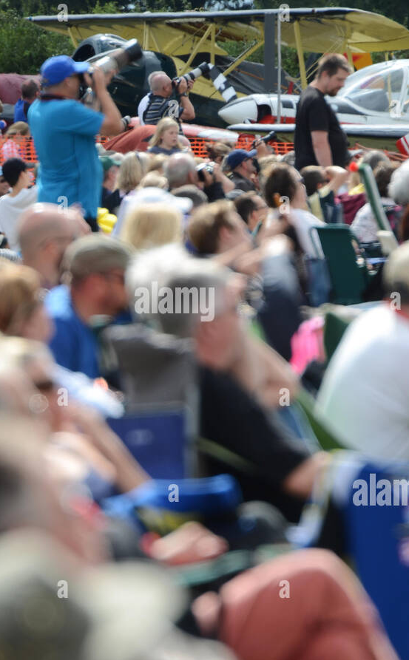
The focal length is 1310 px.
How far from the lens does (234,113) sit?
20846 mm

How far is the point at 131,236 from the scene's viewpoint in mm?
5208

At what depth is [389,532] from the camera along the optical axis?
8.81 feet

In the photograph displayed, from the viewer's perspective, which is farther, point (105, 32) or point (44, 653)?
point (105, 32)

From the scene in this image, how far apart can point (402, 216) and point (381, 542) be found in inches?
150

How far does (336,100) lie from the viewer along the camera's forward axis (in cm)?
1985

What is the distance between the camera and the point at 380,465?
8.98 ft

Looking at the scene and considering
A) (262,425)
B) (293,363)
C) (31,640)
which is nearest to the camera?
(31,640)

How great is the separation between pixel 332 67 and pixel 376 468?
5768 millimetres

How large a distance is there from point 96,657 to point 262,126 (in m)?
17.1

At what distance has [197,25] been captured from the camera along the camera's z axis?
944 inches

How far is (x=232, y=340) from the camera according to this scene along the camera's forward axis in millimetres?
3588

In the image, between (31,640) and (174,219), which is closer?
(31,640)

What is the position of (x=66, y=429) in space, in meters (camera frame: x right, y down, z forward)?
(-0.35, 0.25, 3.29)

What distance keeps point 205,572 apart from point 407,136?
13998mm

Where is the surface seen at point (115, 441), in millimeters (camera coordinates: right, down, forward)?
(-229, 288, 3367)

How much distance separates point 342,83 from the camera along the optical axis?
8.47 meters

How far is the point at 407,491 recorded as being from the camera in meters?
2.67

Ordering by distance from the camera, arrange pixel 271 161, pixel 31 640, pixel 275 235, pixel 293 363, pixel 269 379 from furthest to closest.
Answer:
1. pixel 271 161
2. pixel 275 235
3. pixel 293 363
4. pixel 269 379
5. pixel 31 640

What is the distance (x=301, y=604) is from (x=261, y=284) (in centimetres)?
293

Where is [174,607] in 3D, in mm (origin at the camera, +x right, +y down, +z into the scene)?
(-29, 270, 1274)

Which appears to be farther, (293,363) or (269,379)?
(293,363)

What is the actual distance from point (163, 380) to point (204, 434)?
271 mm
